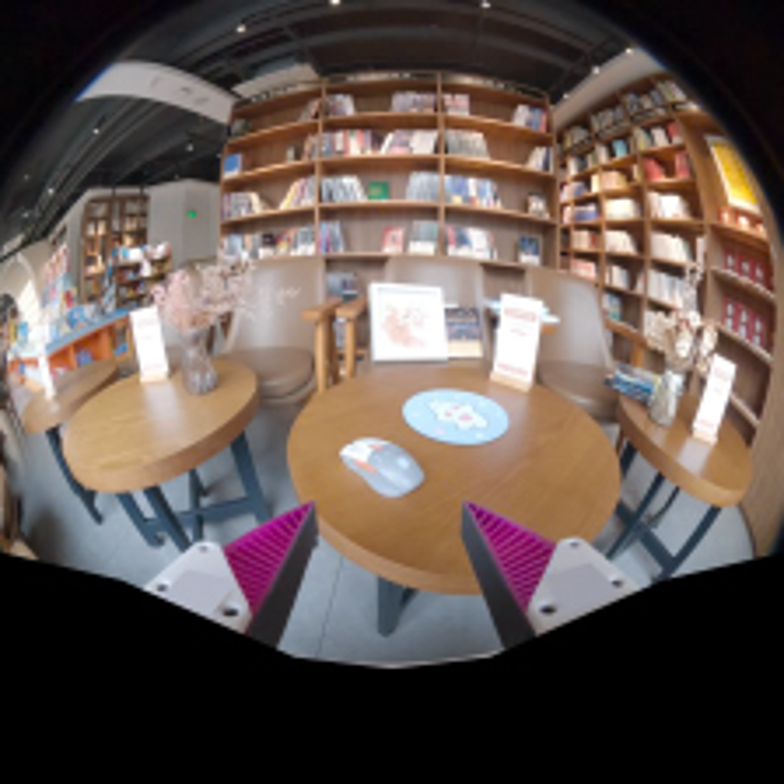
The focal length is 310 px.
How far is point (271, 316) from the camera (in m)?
1.28
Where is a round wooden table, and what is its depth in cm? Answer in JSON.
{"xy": [526, 498], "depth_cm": 36.8}
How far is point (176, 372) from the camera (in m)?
0.74
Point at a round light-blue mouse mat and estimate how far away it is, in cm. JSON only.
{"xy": [456, 414], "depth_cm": 57.0}
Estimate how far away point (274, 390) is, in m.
0.95
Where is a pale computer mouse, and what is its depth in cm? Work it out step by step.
Location: (383, 463)
Edge pixels: (368, 480), (398, 446)
Apparent span = √((398 - 368)² + (480 - 446)²) = 45 px
True span ≈ 6.1 cm
Depth = focal length · true span / apparent span = 310 · 6.1 / 45 = 42.0 cm
